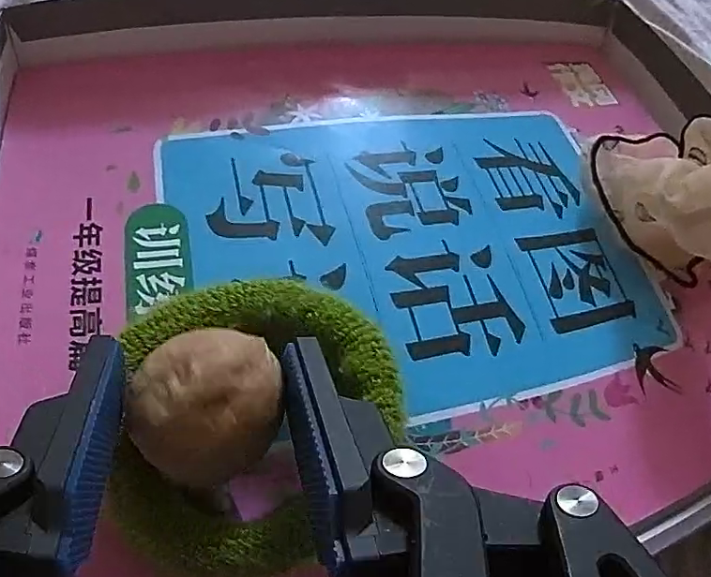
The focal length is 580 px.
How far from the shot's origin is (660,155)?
185mm

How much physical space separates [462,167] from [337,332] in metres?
0.097

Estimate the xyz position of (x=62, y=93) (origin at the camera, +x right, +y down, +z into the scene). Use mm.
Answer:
(-110, -74, 191)

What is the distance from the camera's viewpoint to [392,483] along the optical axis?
8.4cm

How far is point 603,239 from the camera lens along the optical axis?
7.92 inches

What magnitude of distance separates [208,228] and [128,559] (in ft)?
0.332

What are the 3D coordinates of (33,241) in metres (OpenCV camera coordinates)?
(-0.098, -0.013, 0.158)

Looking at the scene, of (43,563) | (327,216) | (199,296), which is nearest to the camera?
(43,563)

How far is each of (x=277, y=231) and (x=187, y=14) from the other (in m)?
0.105

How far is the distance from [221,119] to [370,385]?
4.65 inches

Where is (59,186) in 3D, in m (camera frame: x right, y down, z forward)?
(-0.097, -0.032, 0.171)

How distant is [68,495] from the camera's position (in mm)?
71

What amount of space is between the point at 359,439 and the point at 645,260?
0.155 metres

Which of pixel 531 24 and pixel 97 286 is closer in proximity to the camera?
pixel 97 286

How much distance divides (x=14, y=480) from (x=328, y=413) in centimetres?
5.2

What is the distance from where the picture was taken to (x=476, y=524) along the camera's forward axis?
7.6 centimetres

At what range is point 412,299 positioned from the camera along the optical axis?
0.567 feet

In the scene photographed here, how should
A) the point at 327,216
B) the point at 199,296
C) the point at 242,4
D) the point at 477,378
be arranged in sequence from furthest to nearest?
the point at 242,4, the point at 327,216, the point at 477,378, the point at 199,296

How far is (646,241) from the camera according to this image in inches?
7.32

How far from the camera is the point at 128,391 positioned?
109 millimetres

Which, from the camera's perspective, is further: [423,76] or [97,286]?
[423,76]

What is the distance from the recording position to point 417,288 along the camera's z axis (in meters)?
0.175

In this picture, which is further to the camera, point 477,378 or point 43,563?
point 477,378
